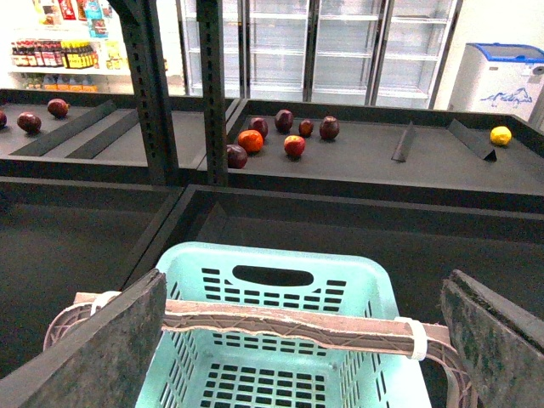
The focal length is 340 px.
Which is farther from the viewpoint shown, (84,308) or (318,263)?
(318,263)

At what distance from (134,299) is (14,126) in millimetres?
1755

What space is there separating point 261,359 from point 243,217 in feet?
1.337

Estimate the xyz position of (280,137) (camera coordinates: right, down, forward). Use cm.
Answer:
(3.8, -29.2, 140.2)

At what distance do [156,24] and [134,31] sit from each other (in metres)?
0.059

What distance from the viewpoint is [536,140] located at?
1.319 metres

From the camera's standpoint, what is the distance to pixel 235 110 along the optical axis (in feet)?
4.703

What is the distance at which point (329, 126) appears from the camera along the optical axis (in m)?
1.334

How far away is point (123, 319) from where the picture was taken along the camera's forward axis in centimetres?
7.9

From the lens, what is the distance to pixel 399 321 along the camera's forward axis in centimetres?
28.4

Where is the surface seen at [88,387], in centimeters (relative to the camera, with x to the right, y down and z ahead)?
(-3.7, 3.7, 6.9)

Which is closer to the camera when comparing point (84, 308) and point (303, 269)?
point (84, 308)

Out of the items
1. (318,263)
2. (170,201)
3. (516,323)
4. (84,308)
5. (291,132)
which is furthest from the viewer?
(291,132)

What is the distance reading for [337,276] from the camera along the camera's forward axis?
453mm

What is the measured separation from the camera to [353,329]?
0.887 feet

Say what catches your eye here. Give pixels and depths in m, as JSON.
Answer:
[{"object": "yellow fruit", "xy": [501, 135], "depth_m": 1.345}]

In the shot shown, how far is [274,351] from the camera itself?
52.5 cm

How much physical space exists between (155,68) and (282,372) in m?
0.655
